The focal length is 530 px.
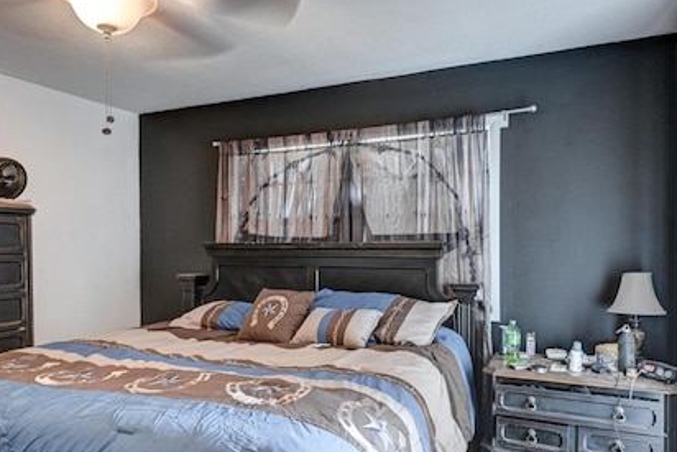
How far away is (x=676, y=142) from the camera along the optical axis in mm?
2948

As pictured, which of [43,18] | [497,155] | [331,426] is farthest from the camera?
[497,155]

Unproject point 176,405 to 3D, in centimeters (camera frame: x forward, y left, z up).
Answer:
(158, 51, -56)

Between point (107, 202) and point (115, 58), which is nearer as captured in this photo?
point (115, 58)

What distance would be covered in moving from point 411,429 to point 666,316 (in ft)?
6.07

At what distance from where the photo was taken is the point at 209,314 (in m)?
3.46

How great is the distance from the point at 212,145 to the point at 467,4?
2413mm

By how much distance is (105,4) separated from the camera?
6.93 ft

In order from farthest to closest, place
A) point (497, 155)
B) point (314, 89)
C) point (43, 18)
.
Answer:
point (314, 89) > point (497, 155) > point (43, 18)

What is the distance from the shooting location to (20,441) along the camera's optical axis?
1.46m

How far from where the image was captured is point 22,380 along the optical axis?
1.89 meters

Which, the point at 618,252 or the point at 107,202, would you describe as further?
the point at 107,202

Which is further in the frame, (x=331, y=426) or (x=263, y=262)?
(x=263, y=262)

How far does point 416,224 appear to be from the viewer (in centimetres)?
353

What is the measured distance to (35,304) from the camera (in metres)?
3.74

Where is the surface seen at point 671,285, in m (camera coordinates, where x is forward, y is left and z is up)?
(2.89, -1.80, -0.33)

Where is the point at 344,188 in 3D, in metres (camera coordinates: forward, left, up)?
(3.77, -0.04, 0.26)

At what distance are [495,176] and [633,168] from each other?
29.2 inches

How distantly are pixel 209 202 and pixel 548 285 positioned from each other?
8.86ft

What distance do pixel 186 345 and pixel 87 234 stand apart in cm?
197

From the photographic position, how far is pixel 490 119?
11.0 ft

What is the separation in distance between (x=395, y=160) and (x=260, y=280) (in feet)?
4.18

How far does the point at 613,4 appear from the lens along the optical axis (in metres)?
2.68
